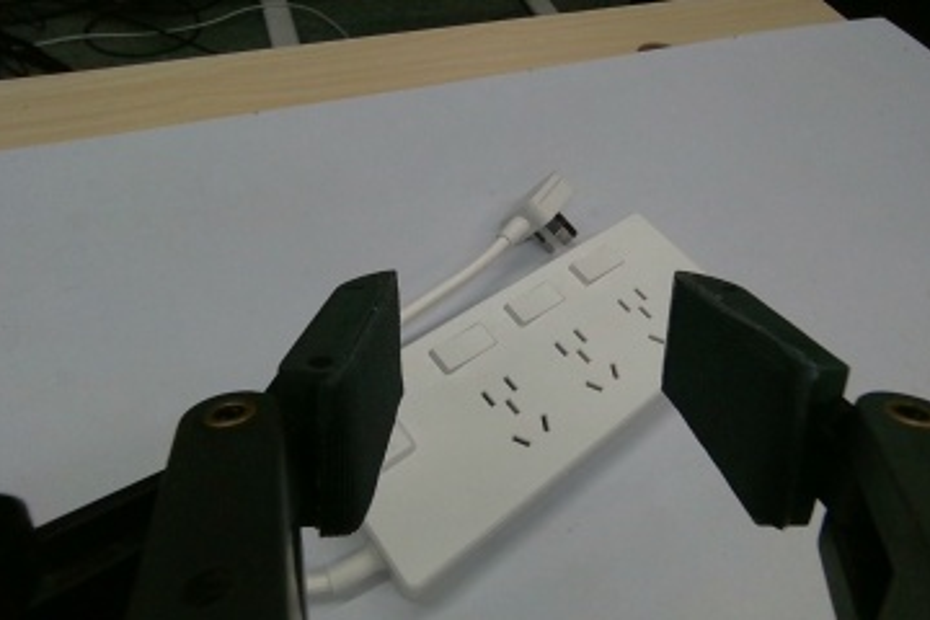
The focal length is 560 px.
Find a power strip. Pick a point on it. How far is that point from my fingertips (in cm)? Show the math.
Where the fingertips would meet: pixel (546, 320), depth ≈ 11.2 cm
Power strip: pixel (530, 375), depth ≈ 25.2 cm
Forward = object depth − fingertip depth = 25.2 − 11.2 = 14.0 cm
Right of the fingertips ≈ 0.6 cm
Down from the fingertips ≈ 2.7 cm
Total distance = √(forward² + right² + down²) = √(14.0² + 0.6² + 2.7²) = 14.3 cm
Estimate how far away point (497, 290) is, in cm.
30.6
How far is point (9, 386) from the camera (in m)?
0.243
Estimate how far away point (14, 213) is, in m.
0.291
